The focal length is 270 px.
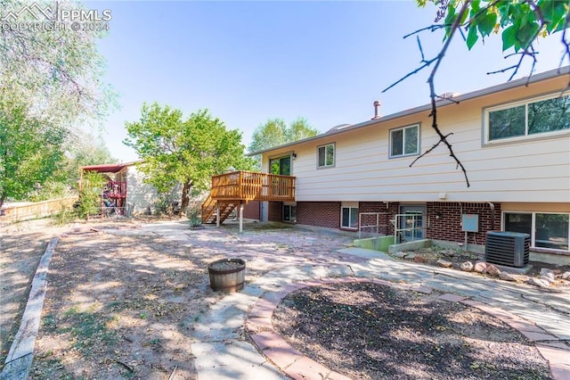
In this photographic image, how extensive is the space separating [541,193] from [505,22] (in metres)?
6.34

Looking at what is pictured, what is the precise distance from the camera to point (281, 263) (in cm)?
584

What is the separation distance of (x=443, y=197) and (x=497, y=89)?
2.86 m

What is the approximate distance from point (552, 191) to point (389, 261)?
3.71 m

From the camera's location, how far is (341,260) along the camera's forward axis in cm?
612

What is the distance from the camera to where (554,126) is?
5.80 m

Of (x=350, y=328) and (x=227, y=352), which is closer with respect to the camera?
(x=227, y=352)

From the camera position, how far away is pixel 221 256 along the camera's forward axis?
633 centimetres

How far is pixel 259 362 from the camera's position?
2.35 m

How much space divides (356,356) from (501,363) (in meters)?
1.28

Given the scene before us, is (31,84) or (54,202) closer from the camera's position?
(31,84)

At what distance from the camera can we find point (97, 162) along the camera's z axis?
3347cm

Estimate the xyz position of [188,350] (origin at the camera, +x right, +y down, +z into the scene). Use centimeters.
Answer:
(-92, 152, 255)

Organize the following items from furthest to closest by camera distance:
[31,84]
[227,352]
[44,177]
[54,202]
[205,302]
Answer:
[54,202] > [44,177] > [31,84] > [205,302] > [227,352]

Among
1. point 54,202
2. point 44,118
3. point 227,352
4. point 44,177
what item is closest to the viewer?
point 227,352

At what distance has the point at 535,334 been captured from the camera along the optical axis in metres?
2.94

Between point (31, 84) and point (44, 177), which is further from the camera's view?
point (44, 177)

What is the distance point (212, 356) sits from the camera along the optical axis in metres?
2.45

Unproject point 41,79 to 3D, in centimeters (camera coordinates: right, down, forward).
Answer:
(-649, -293, 716)

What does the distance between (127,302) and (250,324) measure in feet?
6.07

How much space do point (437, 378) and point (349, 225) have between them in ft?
29.3

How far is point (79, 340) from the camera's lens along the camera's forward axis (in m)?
2.71

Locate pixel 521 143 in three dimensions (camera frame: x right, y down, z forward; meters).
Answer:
(5.43, -1.07, 6.18)
